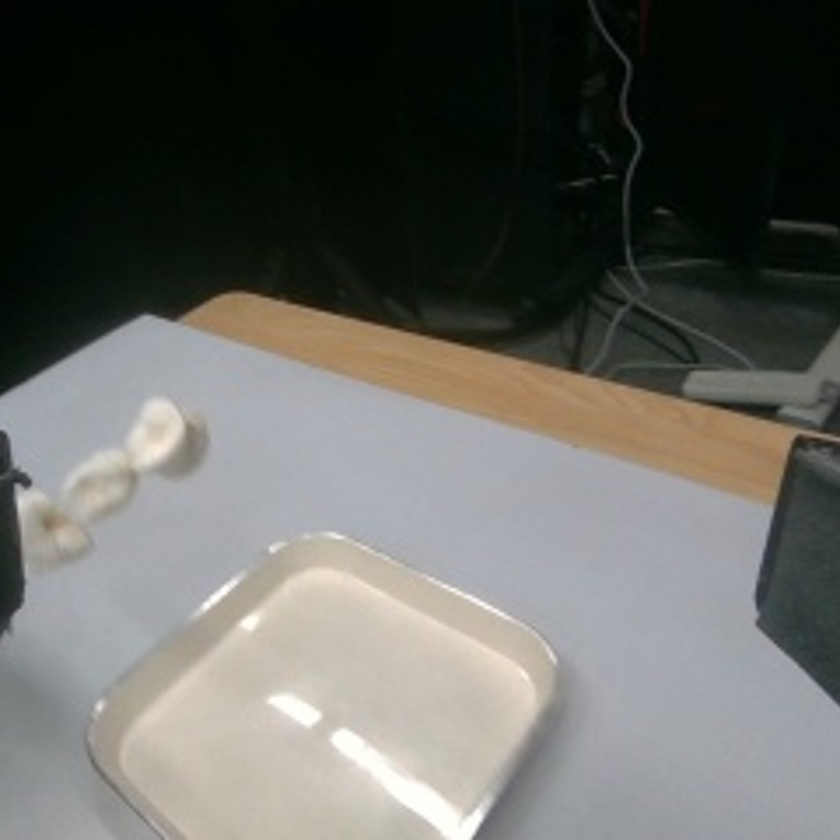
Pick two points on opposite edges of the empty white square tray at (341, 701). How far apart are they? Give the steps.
Real size ≈ 17.9 cm
Edge pixels: (113, 686), (554, 686)
Size in pixels = 554 - 113 = 441 px
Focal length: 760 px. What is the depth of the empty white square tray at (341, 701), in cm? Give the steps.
Distance from the camera = focal length · real size / size in pixels = 760 · 17.9 / 441 = 30.8 cm
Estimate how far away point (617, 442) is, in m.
0.449
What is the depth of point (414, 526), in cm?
39.5
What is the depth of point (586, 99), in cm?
167.0
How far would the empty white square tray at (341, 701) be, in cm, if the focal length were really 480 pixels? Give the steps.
Distance from the camera = focal length · real size / size in pixels = 480 · 17.9 / 441 = 19.5 cm
